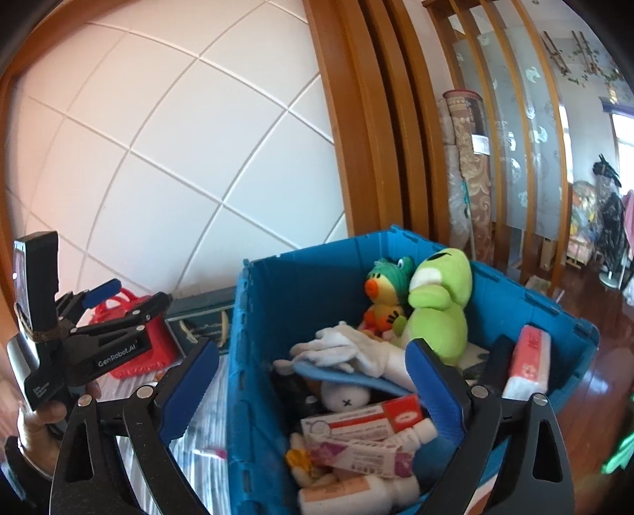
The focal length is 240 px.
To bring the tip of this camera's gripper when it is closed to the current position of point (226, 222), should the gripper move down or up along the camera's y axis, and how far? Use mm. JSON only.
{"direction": "up", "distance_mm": 207}

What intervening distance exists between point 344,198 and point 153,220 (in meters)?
0.691

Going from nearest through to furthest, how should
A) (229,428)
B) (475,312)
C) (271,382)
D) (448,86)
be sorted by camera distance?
(229,428) → (271,382) → (475,312) → (448,86)

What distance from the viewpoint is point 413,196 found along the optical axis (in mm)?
870

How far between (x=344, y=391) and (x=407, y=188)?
837mm

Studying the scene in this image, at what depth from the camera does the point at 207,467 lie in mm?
354

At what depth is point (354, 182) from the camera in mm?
809

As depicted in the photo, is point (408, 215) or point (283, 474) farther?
point (408, 215)

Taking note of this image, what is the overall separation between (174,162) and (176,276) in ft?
1.348

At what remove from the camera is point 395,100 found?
28.65 inches

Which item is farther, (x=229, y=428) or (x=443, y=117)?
(x=443, y=117)

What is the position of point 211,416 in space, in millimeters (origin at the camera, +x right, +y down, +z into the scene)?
(-246, 362, 492)

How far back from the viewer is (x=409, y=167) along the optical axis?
0.823 metres

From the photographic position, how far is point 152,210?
707 mm

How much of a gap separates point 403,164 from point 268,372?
863 millimetres

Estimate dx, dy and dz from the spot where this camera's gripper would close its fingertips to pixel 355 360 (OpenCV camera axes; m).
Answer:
(0.049, 0.065, 0.132)

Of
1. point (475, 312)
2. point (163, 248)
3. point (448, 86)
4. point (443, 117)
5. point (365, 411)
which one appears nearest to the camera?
point (365, 411)

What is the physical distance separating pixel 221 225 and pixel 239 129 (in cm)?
35.0

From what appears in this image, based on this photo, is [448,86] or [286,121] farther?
[448,86]

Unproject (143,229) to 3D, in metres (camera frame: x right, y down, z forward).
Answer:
(-0.597, -0.144, 0.714)

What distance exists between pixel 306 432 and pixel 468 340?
319 mm

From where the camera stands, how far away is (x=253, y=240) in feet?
2.856

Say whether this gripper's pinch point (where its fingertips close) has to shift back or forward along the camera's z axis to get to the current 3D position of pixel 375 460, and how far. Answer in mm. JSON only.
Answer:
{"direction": "forward", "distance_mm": 33}

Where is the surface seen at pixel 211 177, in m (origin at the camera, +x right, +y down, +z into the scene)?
(-0.344, -0.319, 0.747)

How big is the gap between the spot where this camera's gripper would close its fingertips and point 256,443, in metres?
0.121

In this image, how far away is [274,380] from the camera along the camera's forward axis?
0.306 m

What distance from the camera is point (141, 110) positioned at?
56.6 cm
